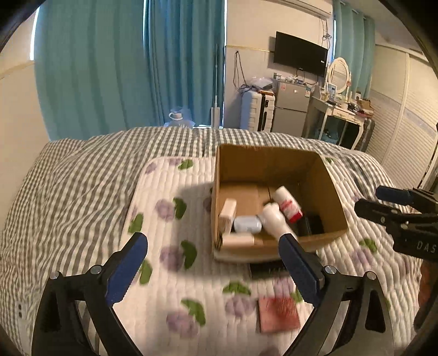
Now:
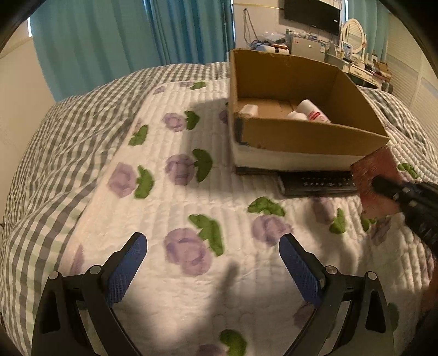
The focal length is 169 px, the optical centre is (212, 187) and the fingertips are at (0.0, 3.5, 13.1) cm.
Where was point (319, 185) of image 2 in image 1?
[280, 271]
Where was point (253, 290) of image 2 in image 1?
[224, 346]
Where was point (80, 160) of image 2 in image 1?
[89, 246]
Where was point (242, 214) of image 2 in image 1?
[218, 295]
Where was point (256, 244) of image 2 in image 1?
[227, 317]
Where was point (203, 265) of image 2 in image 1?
[192, 334]
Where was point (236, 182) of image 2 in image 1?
[215, 268]
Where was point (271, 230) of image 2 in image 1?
[239, 307]
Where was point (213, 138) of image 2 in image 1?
[198, 229]
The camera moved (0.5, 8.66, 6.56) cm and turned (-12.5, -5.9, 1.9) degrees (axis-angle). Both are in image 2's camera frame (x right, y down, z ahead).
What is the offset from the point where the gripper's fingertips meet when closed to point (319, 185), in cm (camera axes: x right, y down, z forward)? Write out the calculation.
Same point in image 1: (280, 271)
Lens distortion: too large to triangulate
Depth by eye ≈ 19.6 cm
Right of the camera ≈ 14.5 cm
Down from the camera ≈ -0.2 cm
Offset = (right, down, depth) − fingertips = (14.5, -0.2, 19.6) − (0.0, 3.5, 13.1) = (14.5, -3.7, 6.5) cm
Between the fingers? no
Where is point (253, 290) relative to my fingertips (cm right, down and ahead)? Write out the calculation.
Same point in image 1: (224, 346)
Lens distortion: too large to triangulate
Depth by eye ≈ 13.6 cm
Right of the camera ≈ 3.9 cm
Down from the camera ≈ 9.8 cm
Offset = (right, down, depth) − fingertips = (3.9, 9.8, 13.6) − (0.0, 3.5, 13.1) = (3.9, 6.3, 0.5) cm
Between the fingers? no
